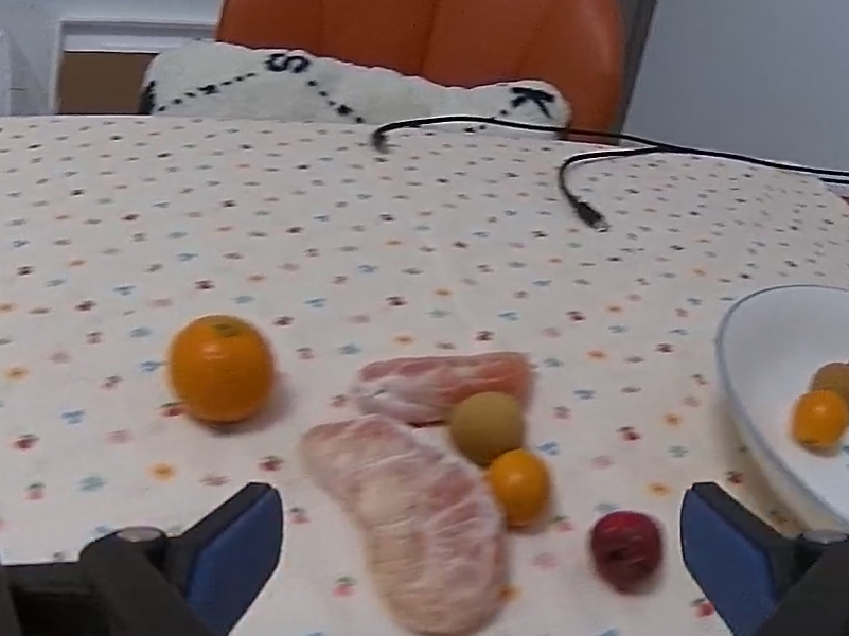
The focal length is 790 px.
which is bigger, the dark red fruit at [626, 545] or the large peeled segment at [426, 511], in real life?
(A) the dark red fruit
(B) the large peeled segment
(B)
Measured against the large peeled segment, does the dark red fruit at [626, 545] sit left or right in the frame?
(A) right
(B) left
(A)
Work out the camera-relative left/right, up/down and forward/back move that takes the large peeled segment at [426, 511] to the spot where the small orange fruit at [219, 358] is.
(A) right 7.2 centimeters, down 4.4 centimeters and forward 2.2 centimeters
(B) left 7.2 centimeters, up 4.4 centimeters and forward 2.2 centimeters
(C) right 7.2 centimeters, up 4.4 centimeters and forward 2.2 centimeters
(D) left 7.2 centimeters, down 4.4 centimeters and forward 2.2 centimeters
(B)
From the small orange fruit at [219, 358], which vertical direction in the image leads to the dark red fruit at [626, 545]? Select up or down.
(A) down
(B) up
(A)
